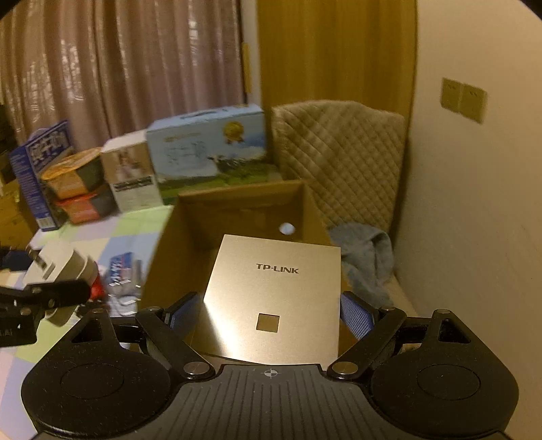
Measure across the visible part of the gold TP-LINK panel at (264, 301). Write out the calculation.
True size ≈ 7.4 cm
Edge pixels: (204, 294), (339, 310)
Size in the image = √((339 - 204)² + (310 - 294)²) = 136 px
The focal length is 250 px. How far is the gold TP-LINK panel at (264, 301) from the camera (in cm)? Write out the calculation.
Depth = focal length · true size / size in the image = 250 · 7.4 / 136 = 13.6 cm
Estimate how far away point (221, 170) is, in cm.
57.2
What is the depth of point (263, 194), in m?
0.396
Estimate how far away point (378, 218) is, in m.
0.796
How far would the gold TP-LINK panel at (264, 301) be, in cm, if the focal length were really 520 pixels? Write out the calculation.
Depth = focal length · true size / size in the image = 520 · 7.4 / 136 = 28.3 cm
